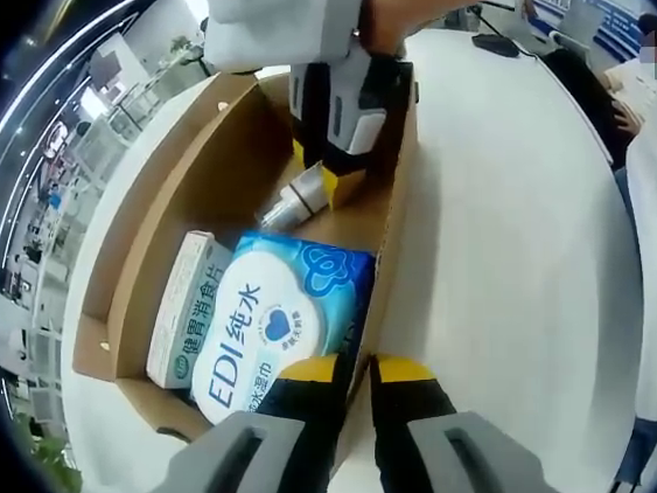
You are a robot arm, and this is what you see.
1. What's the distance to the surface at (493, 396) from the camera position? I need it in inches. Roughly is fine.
5
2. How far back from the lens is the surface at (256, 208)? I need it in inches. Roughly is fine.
9
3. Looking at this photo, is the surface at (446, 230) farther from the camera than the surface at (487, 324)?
Yes.
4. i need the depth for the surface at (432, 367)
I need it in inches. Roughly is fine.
6
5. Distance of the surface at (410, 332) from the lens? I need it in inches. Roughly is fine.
6
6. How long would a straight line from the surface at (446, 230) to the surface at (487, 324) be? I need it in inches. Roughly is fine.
3
